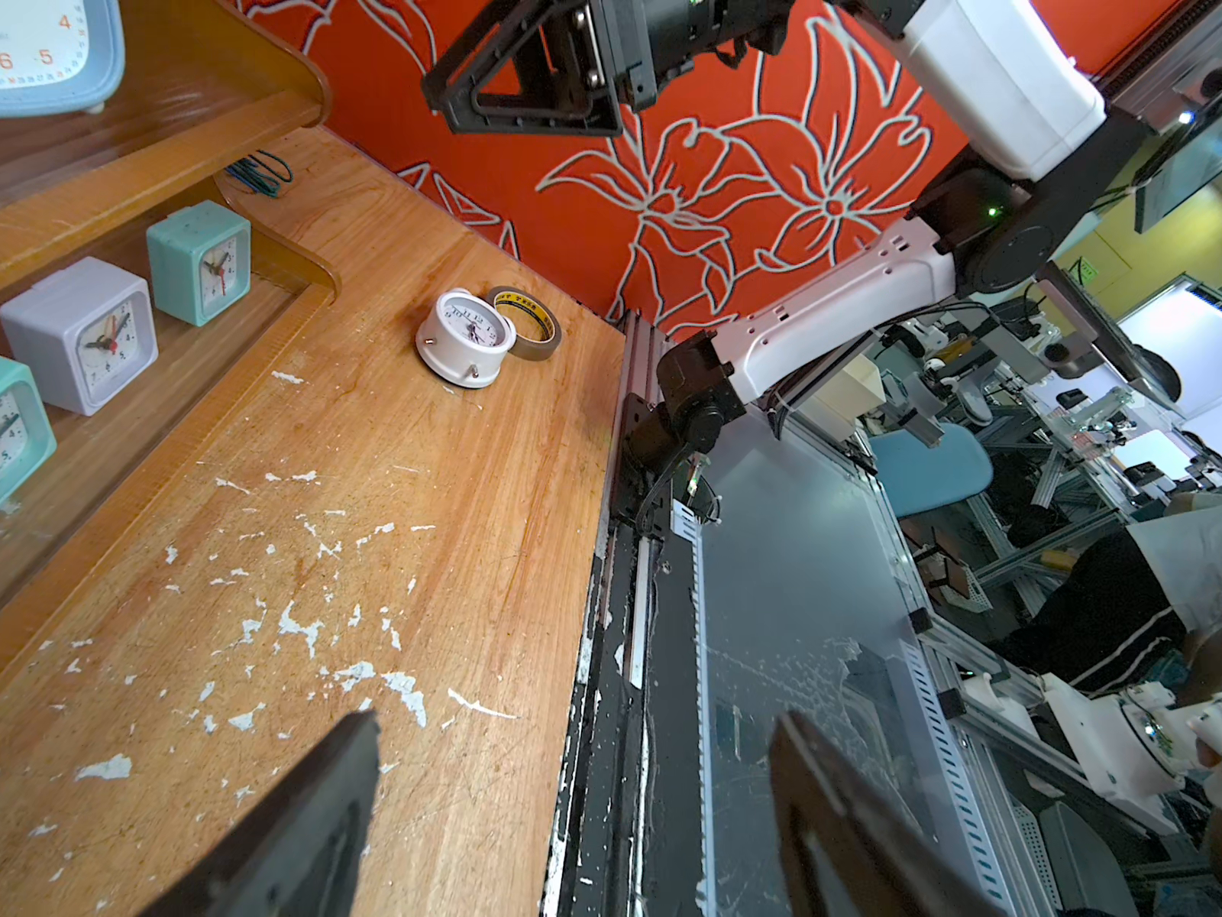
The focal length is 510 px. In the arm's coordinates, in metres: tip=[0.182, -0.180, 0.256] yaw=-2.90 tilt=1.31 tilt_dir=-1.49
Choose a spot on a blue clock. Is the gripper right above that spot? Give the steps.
Blue clock: at (3, 59)
Where the gripper would land: (313, 901)
Offset right in the picture: about -0.230 m
Offset up in the picture: about 0.219 m
Picture right, in the arm's axes = (cos(yaw), sin(yaw)) = (cos(-2.90), sin(-2.90)) = (-0.971, -0.239)
Picture up, in the arm's axes = (-sin(yaw), cos(yaw)) = (0.239, -0.971)
Move = offset right * picture right + offset up * picture up = -0.230 * (-0.971, -0.239) + 0.219 * (0.239, -0.971) = (0.276, -0.158) m
Target = tip + move = (0.182, -0.180) + (0.276, -0.158) = (0.458, -0.338) m
Distance to move = sqrt(0.276^2 + (-0.158)^2) = 0.318 m
Lined up (within 0.02 m)? 0.318 >= 0.02, so no
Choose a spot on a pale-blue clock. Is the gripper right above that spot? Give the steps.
Pale-blue clock: at (201, 240)
Where the gripper would land: (313, 901)
Offset right in the picture: about -0.187 m
Offset up in the picture: about 0.294 m
Picture right, in the arm's axes = (cos(yaw), sin(yaw)) = (cos(-2.90), sin(-2.90)) = (-0.971, -0.239)
Picture up, in the arm's axes = (-sin(yaw), cos(yaw)) = (0.239, -0.971)
Move = offset right * picture right + offset up * picture up = -0.187 * (-0.971, -0.239) + 0.294 * (0.239, -0.971) = (0.252, -0.241) m
Target = tip + move = (0.182, -0.180) + (0.252, -0.241) = (0.434, -0.421) m
Distance to move = sqrt(0.252^2 + (-0.241)^2) = 0.349 m
Lined up (within 0.02 m)? 0.349 >= 0.02, so no
